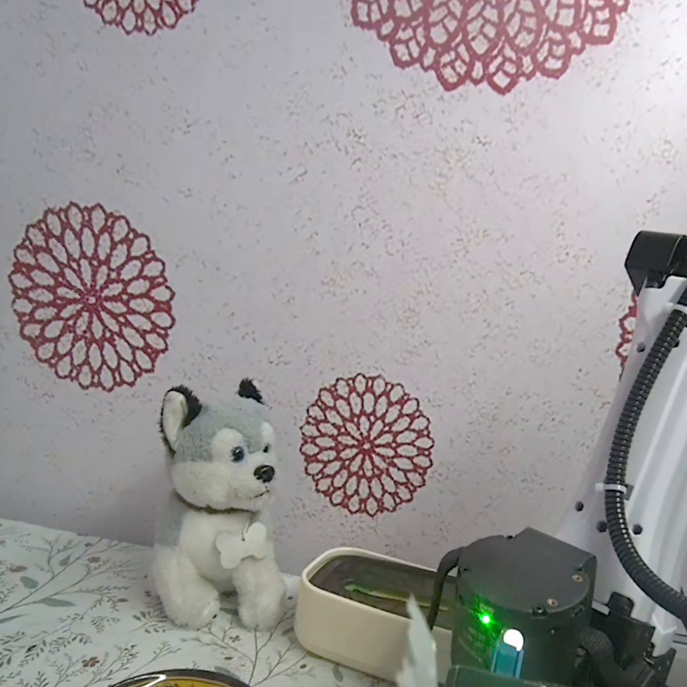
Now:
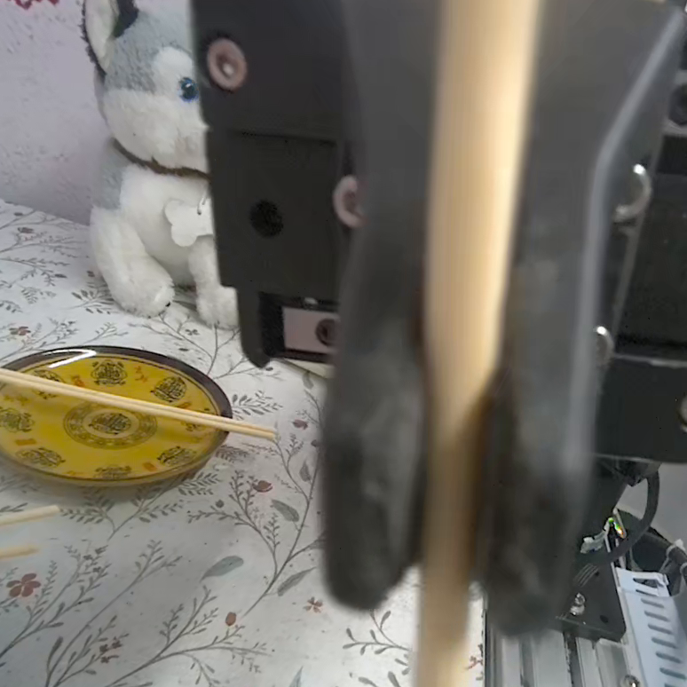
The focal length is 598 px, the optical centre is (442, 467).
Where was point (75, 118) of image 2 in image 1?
[140, 462]
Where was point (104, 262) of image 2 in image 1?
[162, 587]
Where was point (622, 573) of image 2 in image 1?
out of view
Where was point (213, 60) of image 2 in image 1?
moved
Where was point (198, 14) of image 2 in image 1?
moved
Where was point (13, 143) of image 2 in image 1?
[89, 486]
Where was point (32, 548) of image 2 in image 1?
out of view
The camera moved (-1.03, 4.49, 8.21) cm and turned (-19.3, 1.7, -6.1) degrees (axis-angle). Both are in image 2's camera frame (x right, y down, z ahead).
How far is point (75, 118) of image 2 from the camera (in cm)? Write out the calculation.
Same point in image 1: (140, 462)
Lens distortion: small, but non-square pixels can throw off triangulation
Estimated depth: about 62.3 cm
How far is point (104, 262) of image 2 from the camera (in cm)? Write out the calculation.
Same point in image 1: (162, 587)
Lens distortion: small, but non-square pixels can throw off triangulation
Estimated depth: about 51.2 cm
